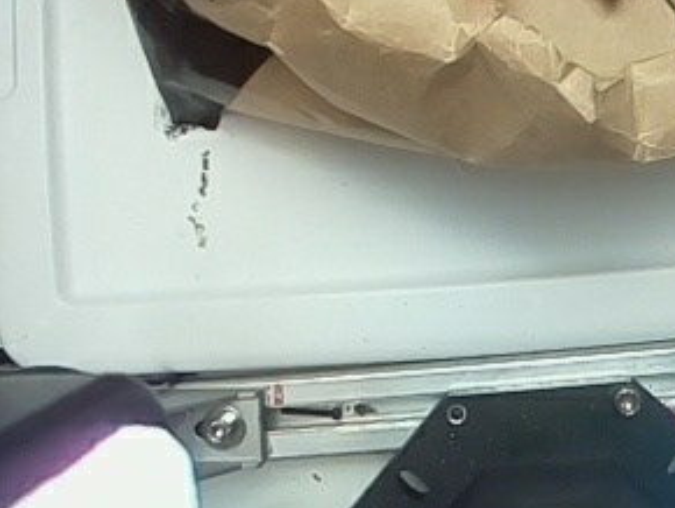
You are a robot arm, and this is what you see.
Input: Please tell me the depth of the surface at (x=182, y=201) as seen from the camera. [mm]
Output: Approx. 294 mm
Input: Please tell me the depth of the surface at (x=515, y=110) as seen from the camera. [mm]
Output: Approx. 179 mm
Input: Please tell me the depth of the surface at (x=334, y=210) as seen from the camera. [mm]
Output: Approx. 285 mm
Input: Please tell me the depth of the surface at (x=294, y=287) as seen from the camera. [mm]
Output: Approx. 289 mm
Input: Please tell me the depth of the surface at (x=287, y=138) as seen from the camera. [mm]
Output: Approx. 286 mm
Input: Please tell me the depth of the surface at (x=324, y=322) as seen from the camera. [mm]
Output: Approx. 286 mm
